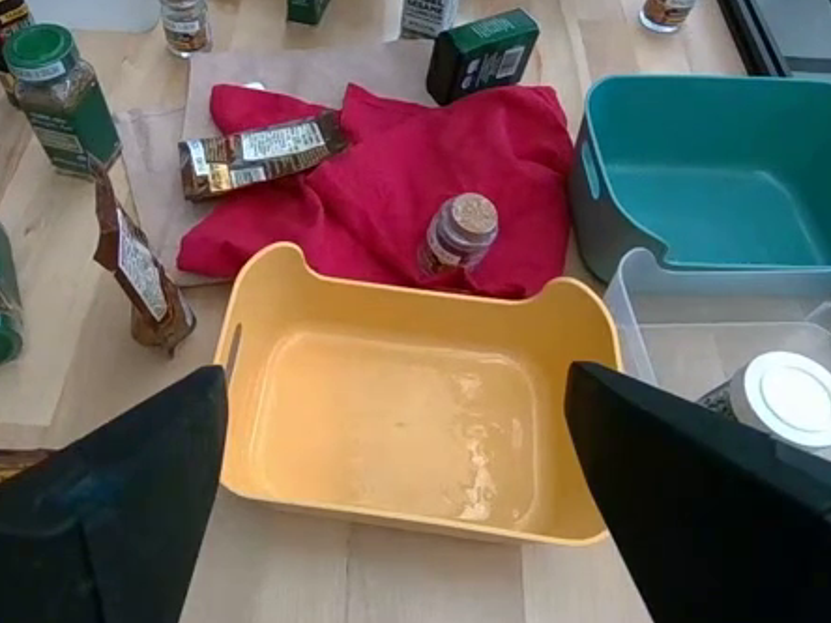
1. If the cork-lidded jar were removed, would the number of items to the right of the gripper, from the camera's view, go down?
yes
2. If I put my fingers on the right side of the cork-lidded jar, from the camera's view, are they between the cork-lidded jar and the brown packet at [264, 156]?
no
